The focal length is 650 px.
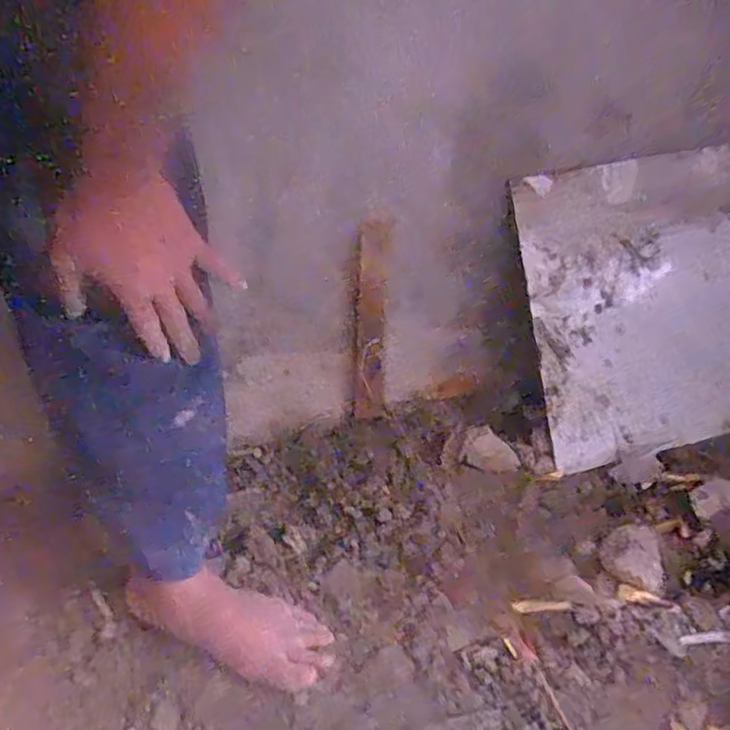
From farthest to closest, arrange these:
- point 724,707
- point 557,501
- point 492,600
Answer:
point 557,501 → point 492,600 → point 724,707

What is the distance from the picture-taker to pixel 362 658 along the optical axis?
0.63 m

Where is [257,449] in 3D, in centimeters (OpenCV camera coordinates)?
(-15.2, 12.0, 91.5)

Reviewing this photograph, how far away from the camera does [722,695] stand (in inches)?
22.91

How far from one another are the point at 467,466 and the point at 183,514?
401 mm

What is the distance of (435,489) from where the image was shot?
2.734 ft

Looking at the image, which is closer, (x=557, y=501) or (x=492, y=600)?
(x=492, y=600)

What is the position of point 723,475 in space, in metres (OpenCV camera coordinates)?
(0.465, 0.144, 0.839)

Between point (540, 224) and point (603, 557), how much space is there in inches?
16.76

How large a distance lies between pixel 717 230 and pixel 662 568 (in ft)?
1.63

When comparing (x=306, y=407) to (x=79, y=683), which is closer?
(x=79, y=683)

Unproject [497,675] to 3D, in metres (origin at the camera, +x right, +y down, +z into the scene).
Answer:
(0.123, 0.289, 0.602)

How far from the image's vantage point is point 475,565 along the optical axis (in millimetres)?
725

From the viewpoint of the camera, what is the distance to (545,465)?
2.915 ft

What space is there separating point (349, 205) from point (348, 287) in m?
0.10

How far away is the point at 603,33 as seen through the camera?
0.76 m

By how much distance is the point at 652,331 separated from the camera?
35.53 inches

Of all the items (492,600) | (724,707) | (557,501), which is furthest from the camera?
(557,501)

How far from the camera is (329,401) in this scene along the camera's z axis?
2.967 feet

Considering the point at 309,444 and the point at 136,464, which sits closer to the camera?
the point at 136,464

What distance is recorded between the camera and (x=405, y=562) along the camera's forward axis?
744 mm

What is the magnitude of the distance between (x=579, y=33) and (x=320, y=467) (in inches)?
24.47

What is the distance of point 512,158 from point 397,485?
449mm
